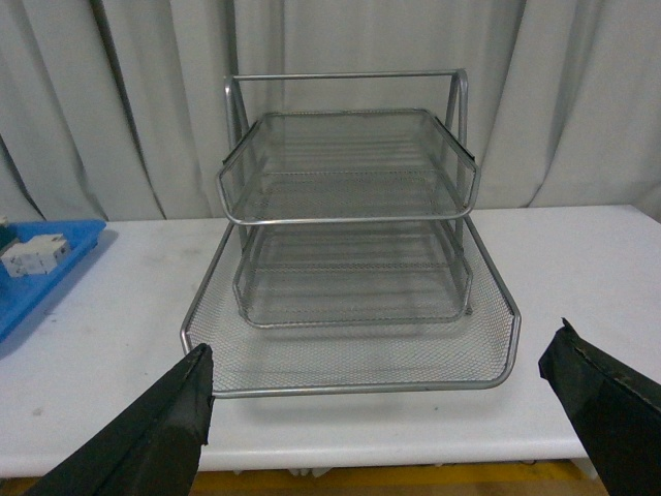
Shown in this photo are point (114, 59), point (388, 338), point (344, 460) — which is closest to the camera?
point (344, 460)

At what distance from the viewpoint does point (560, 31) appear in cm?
57.3

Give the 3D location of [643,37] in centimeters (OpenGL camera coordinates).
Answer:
(44.2, 30.4, -57.7)

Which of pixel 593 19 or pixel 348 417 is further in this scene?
pixel 593 19

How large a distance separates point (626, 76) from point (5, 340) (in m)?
0.924

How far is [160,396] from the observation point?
0.258 ft

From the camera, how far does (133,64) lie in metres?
0.597

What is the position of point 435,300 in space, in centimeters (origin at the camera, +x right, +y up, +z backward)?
(13.8, -6.2, -54.4)

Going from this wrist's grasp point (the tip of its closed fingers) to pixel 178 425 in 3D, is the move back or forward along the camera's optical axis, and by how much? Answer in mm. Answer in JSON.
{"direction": "back", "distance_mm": 20}

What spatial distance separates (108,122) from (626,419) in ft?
2.432

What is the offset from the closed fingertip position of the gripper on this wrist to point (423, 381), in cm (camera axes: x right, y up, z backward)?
(6.2, -7.5, -20.9)

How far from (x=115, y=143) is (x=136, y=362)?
39.2 centimetres

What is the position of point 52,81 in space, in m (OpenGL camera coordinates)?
(-0.414, 0.256, -0.605)

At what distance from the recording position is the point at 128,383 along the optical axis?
0.436 m

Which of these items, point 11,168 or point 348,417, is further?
point 11,168

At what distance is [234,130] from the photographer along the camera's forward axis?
533mm

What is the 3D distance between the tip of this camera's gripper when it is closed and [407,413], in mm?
324

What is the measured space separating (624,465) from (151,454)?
88 millimetres

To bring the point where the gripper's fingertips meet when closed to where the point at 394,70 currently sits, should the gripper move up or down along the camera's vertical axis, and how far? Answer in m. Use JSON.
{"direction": "up", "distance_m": 0.289}

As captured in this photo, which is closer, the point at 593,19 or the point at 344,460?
the point at 344,460

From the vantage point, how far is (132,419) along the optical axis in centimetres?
7.3

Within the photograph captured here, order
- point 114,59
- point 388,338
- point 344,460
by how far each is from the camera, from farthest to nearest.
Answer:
point 114,59, point 388,338, point 344,460

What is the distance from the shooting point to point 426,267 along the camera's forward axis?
60.9 cm

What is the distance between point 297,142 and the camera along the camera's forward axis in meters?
0.646

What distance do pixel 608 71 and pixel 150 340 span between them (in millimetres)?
737

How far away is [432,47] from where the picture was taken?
1.901 feet

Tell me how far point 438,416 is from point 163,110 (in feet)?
1.925
